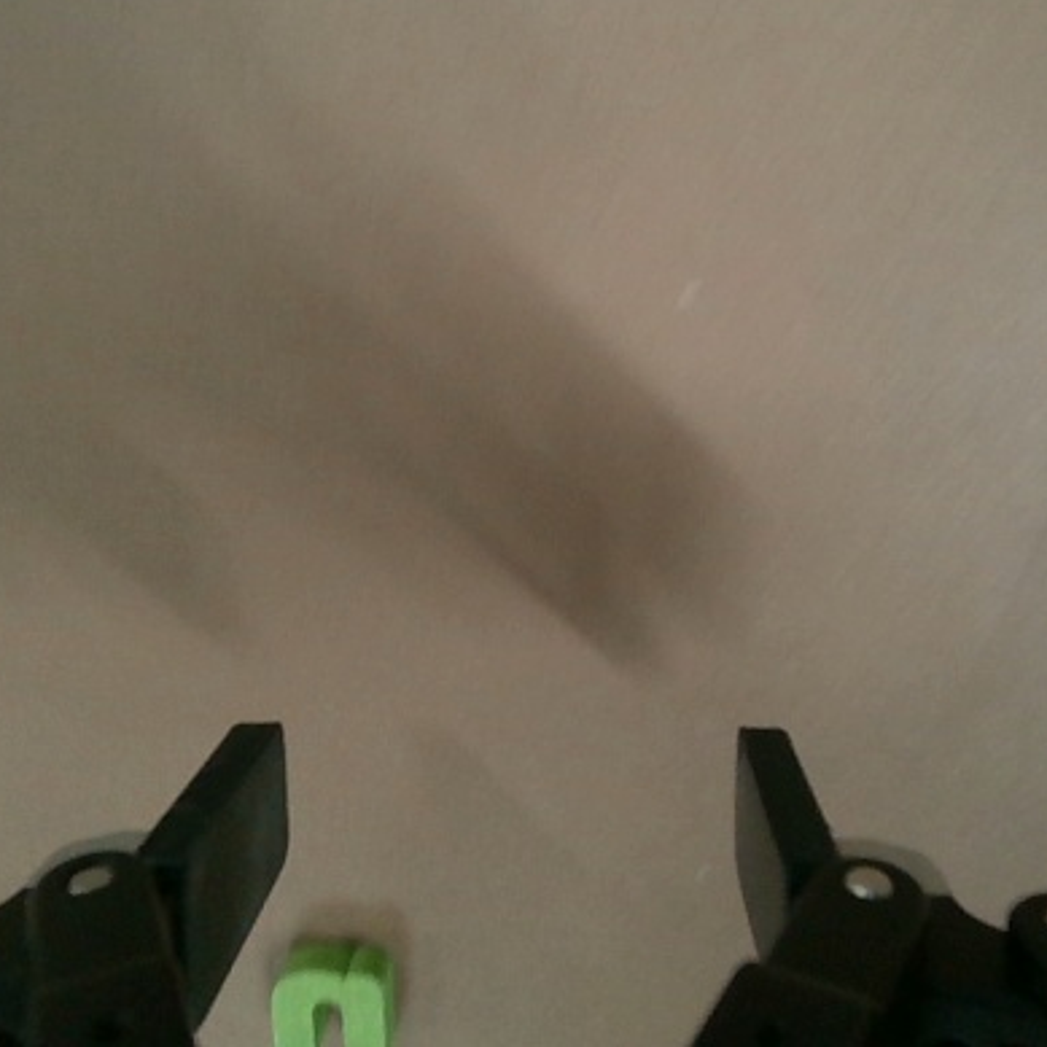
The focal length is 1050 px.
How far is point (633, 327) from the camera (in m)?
0.17
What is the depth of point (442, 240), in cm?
17.4
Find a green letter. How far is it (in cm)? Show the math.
Pixel: (332, 991)
Endpoints: (273, 991), (394, 991)
Size in the image = 394 − 273 = 121 px
Real size ≈ 2.4 cm
Depth = focal length × real size ÷ size in the image = 1050 × 2.4 ÷ 121 = 20.8 cm
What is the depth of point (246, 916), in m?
0.14
